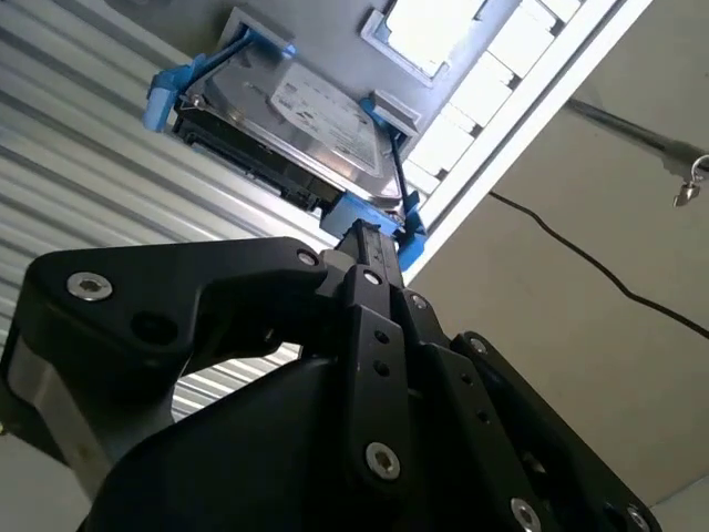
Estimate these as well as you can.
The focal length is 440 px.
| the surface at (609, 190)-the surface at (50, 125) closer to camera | the surface at (50, 125) |
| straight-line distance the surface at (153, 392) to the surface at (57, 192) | 34.0 cm |
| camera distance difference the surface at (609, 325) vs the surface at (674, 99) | 42.1 cm |
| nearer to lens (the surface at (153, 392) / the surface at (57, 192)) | the surface at (153, 392) |
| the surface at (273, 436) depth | 7.0 cm |
